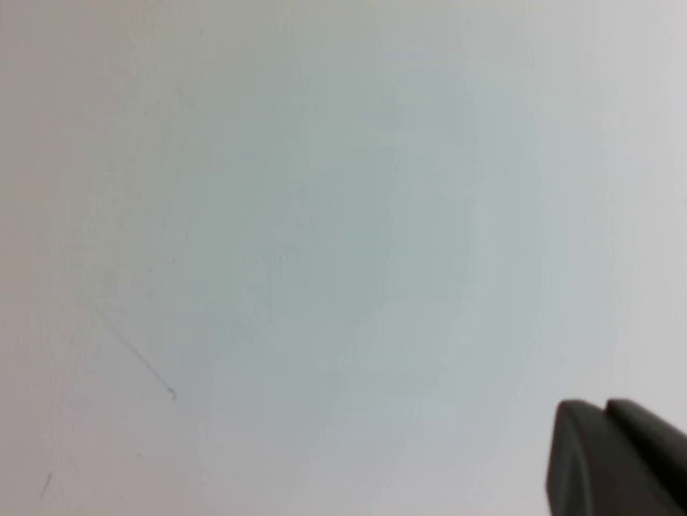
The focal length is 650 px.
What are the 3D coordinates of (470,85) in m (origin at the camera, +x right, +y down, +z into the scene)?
(0.076, -0.110, 0.387)

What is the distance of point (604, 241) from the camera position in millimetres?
395

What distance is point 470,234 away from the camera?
396 millimetres

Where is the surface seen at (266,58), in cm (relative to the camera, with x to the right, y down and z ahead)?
(-4.4, -12.7, 38.8)

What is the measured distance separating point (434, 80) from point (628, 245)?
15.3 centimetres

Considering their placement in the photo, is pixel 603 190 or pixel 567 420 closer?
pixel 567 420

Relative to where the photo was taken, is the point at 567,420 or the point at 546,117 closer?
the point at 567,420

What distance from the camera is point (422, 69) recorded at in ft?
1.269

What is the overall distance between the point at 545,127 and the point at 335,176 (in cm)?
12.8

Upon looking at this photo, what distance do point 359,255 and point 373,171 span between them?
51 mm

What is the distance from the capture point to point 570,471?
0.105 m

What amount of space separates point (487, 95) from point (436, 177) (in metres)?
0.056

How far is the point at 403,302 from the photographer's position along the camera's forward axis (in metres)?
0.400

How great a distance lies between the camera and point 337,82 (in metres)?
0.388

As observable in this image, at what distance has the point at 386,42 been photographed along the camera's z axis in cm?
38.6

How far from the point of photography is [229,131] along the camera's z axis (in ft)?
1.292

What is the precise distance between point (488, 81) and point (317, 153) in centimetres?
11.0

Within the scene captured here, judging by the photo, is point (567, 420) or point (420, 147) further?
point (420, 147)

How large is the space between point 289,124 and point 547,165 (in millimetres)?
157

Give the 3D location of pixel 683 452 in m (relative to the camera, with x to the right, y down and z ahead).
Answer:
(0.049, 0.026, 0.094)

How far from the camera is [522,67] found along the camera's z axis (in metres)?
0.386
